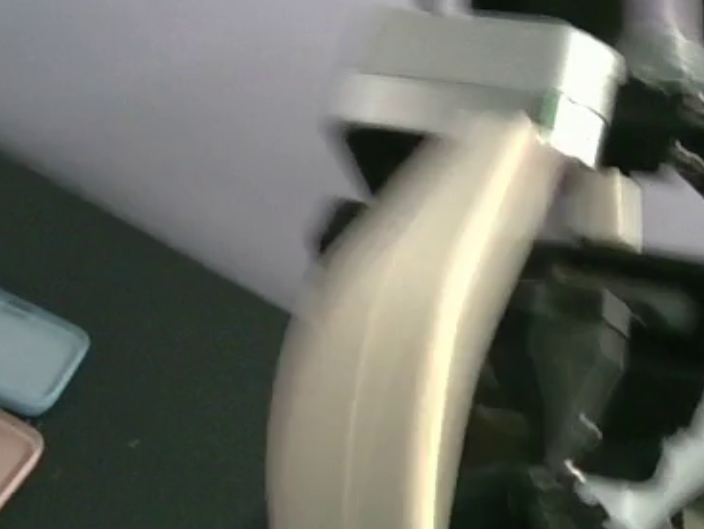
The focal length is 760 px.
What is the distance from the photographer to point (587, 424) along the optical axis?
0.496 ft

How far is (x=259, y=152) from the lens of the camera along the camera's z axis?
699 millimetres

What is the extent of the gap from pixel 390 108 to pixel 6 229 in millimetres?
558

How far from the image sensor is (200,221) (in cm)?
73.5

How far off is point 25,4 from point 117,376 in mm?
346

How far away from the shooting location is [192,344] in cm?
61.7

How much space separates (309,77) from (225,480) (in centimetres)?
34.5

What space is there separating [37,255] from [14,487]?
8.65 inches

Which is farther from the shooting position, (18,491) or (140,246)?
(140,246)

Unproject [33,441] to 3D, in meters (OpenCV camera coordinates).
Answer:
(-0.188, 0.105, 0.466)

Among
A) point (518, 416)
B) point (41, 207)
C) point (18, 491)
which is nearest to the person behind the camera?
point (518, 416)

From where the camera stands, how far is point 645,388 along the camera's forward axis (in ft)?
0.616

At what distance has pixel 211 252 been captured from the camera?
0.747 metres

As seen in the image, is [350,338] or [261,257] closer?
[350,338]

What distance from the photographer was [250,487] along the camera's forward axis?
0.530 m

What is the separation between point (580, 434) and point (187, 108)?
1.969ft

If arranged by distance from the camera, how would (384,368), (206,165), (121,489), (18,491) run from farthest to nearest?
(206,165) → (121,489) → (18,491) → (384,368)

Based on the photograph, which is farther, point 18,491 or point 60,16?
point 60,16

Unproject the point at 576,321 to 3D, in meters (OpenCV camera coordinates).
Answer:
(0.049, 0.012, 0.159)

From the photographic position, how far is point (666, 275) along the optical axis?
17.2 centimetres

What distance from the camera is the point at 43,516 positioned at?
43.8cm

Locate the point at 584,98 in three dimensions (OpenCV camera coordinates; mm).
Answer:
(38, -27, 121)

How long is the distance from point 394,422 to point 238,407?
53.1 centimetres
